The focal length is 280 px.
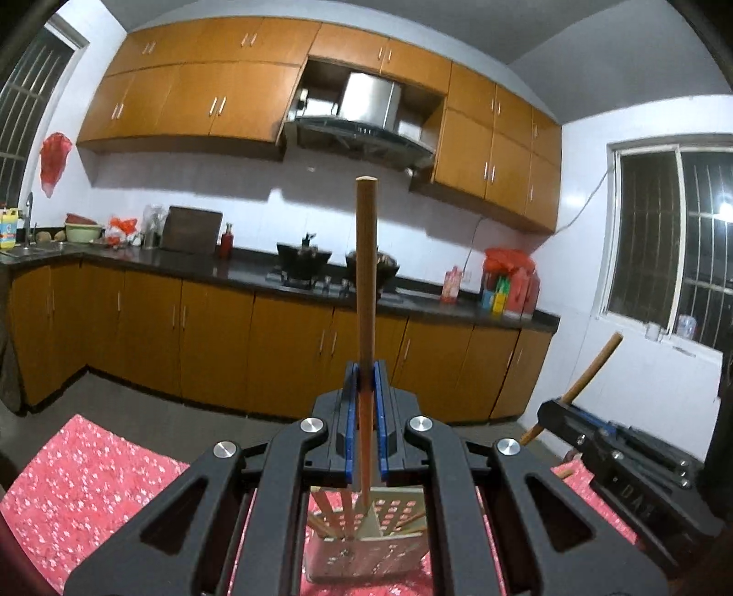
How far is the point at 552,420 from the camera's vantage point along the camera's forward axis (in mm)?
133

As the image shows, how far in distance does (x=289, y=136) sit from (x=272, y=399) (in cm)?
152.5

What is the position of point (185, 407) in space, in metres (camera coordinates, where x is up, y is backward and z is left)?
(-0.613, -1.256, 1.003)

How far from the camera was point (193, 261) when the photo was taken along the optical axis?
4.584 feet

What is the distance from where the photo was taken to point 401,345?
1.457 meters

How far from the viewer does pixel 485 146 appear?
1548mm

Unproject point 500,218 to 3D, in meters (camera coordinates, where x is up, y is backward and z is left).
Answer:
(0.613, -1.953, -1.046)

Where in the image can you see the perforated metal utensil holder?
[390,546]

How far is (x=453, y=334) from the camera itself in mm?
1514

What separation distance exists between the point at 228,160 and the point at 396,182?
117.7 cm

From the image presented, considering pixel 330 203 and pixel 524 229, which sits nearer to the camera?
pixel 330 203

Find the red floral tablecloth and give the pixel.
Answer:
(92, 477)

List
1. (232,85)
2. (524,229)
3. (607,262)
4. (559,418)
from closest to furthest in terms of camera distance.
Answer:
(559,418), (232,85), (607,262), (524,229)

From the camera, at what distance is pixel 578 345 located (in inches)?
58.28

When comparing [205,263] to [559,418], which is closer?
[559,418]

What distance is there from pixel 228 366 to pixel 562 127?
301.2 cm

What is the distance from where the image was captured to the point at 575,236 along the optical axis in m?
1.609

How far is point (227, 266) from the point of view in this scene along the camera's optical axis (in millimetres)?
1454

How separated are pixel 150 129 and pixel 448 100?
1.870 meters
